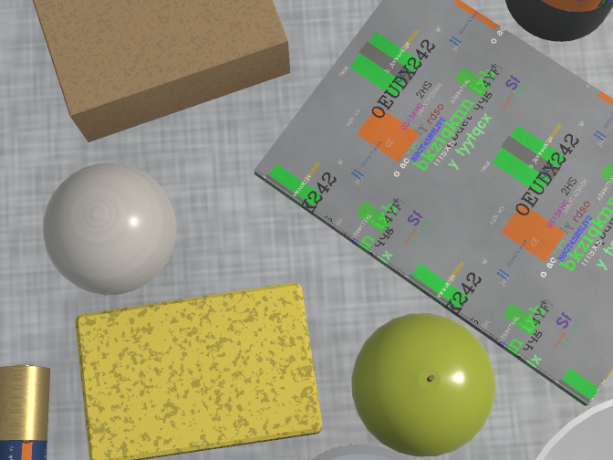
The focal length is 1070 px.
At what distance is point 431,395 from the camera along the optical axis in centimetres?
49.1

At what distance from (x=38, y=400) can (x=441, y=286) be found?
21.3cm

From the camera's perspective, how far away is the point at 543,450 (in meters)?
0.52

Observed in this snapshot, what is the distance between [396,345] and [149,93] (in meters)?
0.18

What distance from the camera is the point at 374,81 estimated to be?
0.58 m

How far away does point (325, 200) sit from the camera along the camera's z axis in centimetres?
56.6

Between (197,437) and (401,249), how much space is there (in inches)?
5.63

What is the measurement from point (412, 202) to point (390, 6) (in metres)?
0.11

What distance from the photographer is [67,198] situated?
1.687 ft

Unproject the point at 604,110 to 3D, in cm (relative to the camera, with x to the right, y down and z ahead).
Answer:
(15.8, -6.3, 57.6)

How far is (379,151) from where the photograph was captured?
1.876 ft

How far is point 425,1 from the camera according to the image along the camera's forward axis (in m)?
0.59

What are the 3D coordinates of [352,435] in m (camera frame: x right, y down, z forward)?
(0.024, 0.105, 0.549)

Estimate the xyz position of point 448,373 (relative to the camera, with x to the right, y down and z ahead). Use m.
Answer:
(0.065, 0.066, 0.493)

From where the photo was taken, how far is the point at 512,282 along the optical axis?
55.6 centimetres

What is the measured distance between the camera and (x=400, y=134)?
574 mm
